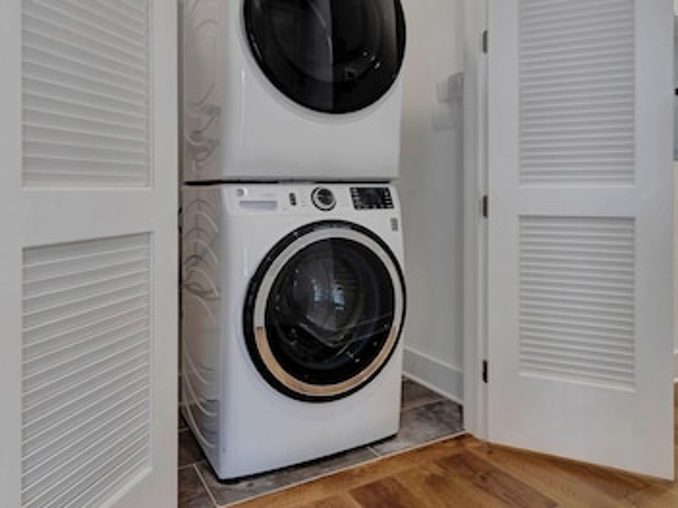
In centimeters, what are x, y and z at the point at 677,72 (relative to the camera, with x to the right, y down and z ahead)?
(157, -85, 229)

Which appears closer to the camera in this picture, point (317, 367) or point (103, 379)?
point (103, 379)

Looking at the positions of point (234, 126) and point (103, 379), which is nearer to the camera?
point (103, 379)

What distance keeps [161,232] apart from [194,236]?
60cm

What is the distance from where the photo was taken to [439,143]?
236cm

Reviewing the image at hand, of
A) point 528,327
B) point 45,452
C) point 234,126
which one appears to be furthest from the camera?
point 528,327

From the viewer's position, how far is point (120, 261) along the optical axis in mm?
1155

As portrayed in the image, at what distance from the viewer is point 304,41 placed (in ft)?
5.31

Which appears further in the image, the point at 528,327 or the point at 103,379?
the point at 528,327

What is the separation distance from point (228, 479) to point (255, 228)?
0.78 meters

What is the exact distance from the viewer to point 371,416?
1892 mm

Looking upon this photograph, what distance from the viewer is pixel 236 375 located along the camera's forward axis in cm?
164

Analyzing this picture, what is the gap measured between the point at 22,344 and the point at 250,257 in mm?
736

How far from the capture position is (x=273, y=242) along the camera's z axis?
5.31 ft

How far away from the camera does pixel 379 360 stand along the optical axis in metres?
1.84

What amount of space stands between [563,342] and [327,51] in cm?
126

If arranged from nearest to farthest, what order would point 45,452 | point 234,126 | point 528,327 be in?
1. point 45,452
2. point 234,126
3. point 528,327

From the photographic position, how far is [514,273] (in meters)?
1.85

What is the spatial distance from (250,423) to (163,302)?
0.58 metres

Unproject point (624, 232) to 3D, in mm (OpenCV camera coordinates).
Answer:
(927, -74, 1665)

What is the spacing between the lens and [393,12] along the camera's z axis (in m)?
1.75

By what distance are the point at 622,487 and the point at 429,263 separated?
1.15 metres

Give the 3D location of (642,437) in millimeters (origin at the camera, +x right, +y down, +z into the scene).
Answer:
(964, 571, 1701)
